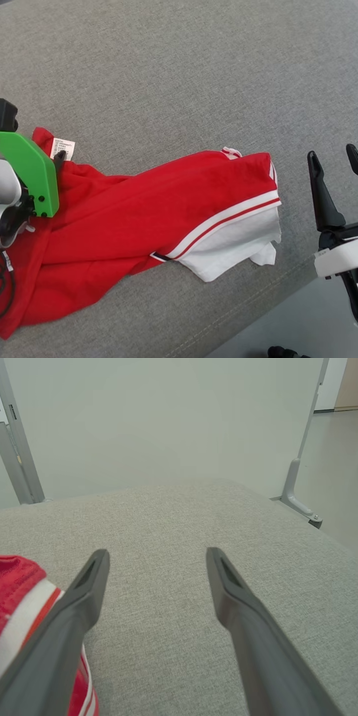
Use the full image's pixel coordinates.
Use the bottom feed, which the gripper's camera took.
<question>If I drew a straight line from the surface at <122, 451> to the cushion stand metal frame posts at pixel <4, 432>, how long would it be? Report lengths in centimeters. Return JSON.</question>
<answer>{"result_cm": 32.2}</answer>
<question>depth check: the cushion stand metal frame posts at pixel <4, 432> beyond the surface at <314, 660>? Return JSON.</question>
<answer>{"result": true}</answer>
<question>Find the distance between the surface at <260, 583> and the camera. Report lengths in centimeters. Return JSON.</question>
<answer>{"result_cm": 27.3}</answer>
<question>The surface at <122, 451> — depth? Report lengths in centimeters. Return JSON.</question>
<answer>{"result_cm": 73.3}</answer>
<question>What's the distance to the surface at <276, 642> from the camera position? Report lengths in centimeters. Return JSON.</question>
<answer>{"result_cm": 6.8}</answer>
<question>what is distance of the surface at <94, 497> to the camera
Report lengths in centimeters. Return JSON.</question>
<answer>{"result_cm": 44.1}</answer>
